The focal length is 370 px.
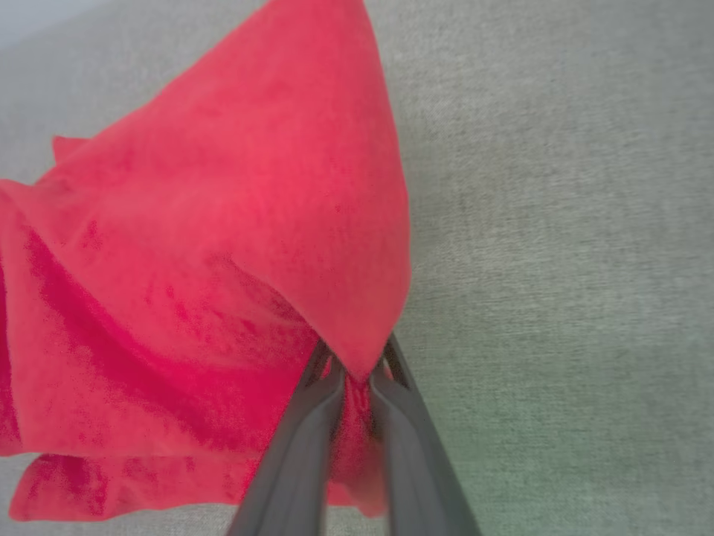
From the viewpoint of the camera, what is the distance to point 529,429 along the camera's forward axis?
0.131 meters

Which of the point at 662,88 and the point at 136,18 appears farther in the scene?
the point at 136,18

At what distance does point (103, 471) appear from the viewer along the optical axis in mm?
150

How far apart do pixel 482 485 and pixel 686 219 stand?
12.4cm

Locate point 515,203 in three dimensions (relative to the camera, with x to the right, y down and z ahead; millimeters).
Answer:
(64, -26, 147)

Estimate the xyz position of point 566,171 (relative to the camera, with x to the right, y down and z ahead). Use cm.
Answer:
(8.5, -3.9, 14.6)

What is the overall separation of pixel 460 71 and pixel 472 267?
0.305 feet

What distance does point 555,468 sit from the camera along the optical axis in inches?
5.00

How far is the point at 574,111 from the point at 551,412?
0.121 metres

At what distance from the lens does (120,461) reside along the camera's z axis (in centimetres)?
14.8

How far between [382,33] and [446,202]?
0.324ft

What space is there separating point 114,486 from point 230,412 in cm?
7.0

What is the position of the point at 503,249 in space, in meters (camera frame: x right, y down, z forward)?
(0.058, -0.007, 0.145)

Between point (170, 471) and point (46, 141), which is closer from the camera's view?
point (170, 471)

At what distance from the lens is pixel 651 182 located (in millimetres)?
139

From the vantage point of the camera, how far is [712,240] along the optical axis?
0.426 feet

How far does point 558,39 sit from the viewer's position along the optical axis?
6.32 inches

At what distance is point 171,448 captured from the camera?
0.443 ft

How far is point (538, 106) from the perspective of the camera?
0.155 meters
